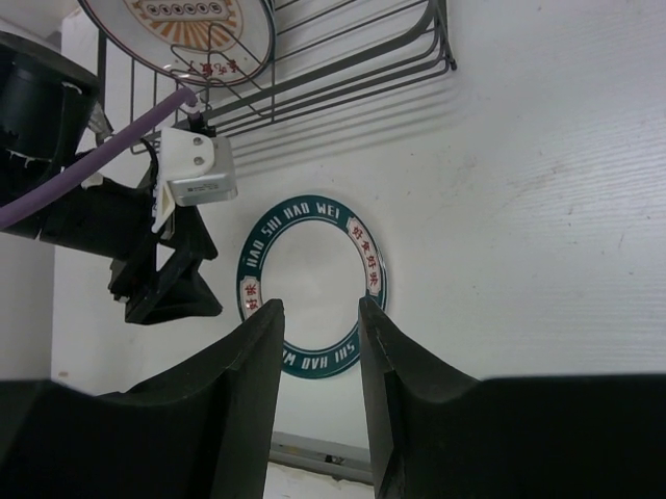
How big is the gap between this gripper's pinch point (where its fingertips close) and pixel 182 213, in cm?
19.4

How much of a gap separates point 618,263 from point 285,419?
34.3cm

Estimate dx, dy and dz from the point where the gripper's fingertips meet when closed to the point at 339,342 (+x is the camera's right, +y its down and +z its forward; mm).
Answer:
(10, 69, 256)

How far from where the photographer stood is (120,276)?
1.011 ft

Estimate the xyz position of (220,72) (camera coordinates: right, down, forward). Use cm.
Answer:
(-13.7, -21.4, 48.6)

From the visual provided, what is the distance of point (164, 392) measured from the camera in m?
0.068

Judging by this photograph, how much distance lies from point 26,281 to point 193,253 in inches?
27.09

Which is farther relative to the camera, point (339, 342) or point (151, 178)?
point (339, 342)

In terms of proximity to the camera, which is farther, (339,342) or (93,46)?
(93,46)

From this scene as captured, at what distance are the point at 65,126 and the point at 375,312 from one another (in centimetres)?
23.3

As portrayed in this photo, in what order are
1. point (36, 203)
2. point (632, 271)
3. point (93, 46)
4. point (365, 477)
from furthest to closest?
point (93, 46), point (365, 477), point (632, 271), point (36, 203)

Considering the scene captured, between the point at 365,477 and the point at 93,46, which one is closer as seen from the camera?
the point at 365,477

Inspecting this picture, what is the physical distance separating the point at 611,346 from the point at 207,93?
0.504 meters

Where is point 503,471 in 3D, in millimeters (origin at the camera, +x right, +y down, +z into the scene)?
(12, 16, 29)

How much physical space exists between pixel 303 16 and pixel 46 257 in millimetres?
696

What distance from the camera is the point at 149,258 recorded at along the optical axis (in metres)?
0.305

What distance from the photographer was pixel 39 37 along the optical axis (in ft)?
2.744

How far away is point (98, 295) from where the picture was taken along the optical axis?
2.149 feet

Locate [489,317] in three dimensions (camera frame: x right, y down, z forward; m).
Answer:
(0.127, 0.053, 0.336)

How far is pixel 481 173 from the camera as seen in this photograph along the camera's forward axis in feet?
1.137

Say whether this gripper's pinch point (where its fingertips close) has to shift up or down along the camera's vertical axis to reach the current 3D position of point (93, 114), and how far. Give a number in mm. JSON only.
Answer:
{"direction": "up", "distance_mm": 108}

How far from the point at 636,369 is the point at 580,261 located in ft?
0.270

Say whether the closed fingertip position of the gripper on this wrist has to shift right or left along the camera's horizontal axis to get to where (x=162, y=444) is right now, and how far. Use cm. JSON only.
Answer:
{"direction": "left", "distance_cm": 1.6}

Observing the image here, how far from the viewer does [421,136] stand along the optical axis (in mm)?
378

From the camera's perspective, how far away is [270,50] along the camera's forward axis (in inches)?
17.38

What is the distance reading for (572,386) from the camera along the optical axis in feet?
0.109

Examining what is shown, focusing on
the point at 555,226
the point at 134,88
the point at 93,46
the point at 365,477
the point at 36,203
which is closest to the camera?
the point at 36,203
